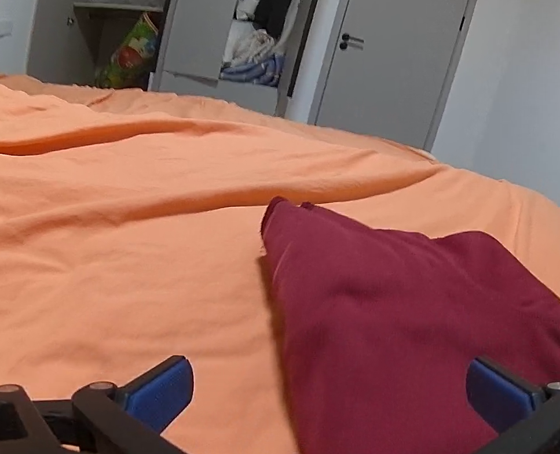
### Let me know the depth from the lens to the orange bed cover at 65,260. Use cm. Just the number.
32.2

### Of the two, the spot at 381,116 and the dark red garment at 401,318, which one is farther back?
spot at 381,116

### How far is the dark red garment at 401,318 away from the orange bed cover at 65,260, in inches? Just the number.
10.3

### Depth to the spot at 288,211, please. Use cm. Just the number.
34.6

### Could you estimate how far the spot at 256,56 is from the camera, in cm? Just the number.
278.5

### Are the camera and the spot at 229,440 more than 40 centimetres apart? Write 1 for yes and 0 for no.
0

